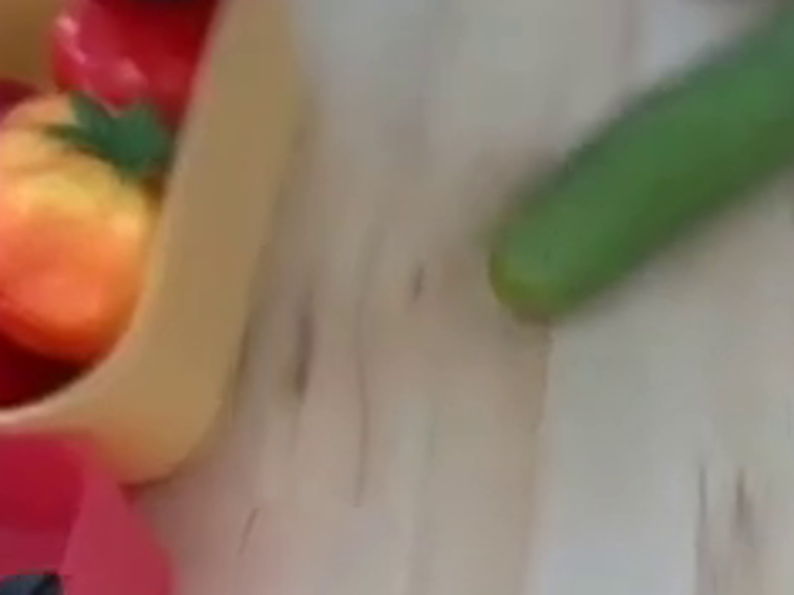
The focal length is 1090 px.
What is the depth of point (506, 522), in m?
0.31
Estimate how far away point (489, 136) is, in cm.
37.0
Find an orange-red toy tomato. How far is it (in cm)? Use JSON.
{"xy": [52, 203], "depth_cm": 29.1}
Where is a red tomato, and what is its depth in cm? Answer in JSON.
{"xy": [119, 62], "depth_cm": 34.8}
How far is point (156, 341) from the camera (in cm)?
29.7
